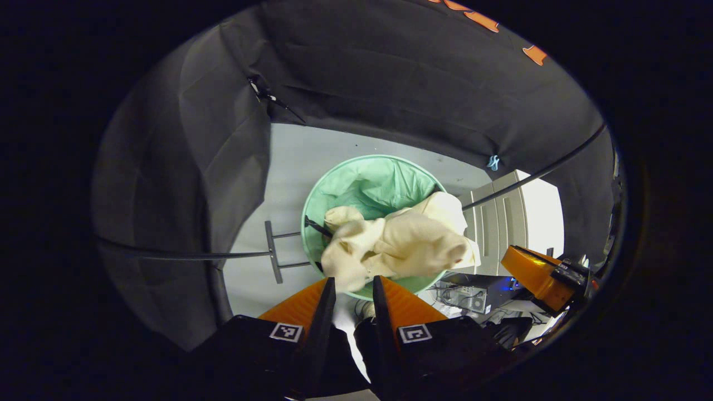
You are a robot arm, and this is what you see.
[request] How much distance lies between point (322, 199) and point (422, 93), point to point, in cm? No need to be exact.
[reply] About 72 centimetres apart.
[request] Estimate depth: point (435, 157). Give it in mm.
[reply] 1125 millimetres from the camera.
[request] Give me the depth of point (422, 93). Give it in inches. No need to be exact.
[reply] Roughly 25 inches from the viewpoint.
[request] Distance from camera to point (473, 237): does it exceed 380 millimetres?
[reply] Yep
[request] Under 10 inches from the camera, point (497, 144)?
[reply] Nope
